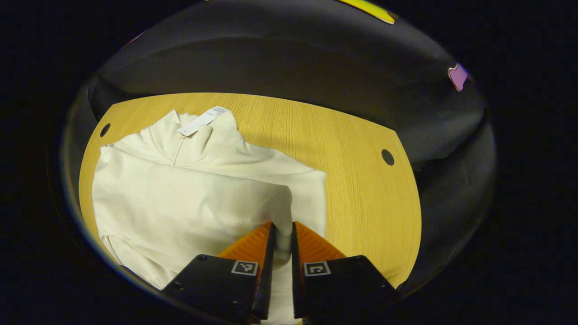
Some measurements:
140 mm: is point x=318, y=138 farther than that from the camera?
yes

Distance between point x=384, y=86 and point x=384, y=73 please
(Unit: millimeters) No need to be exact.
around 47 mm

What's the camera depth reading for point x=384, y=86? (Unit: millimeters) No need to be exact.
around 253 mm

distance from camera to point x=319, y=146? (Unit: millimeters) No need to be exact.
around 333 mm

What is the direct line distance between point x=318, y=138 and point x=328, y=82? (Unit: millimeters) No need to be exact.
around 171 mm

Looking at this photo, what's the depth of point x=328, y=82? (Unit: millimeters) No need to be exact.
around 298 mm

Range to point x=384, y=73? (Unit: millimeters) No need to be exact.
around 212 mm

